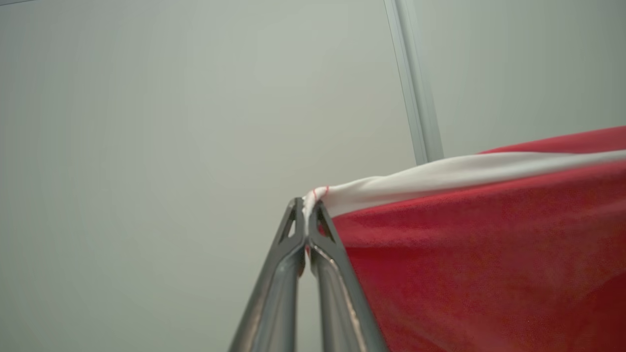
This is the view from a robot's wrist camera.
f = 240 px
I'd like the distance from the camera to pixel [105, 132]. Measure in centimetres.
43.1
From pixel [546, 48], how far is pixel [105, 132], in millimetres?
977
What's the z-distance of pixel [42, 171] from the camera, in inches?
16.0
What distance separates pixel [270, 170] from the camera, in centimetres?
48.1
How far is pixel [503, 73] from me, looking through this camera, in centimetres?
56.5
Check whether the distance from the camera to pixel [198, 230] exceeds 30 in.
No
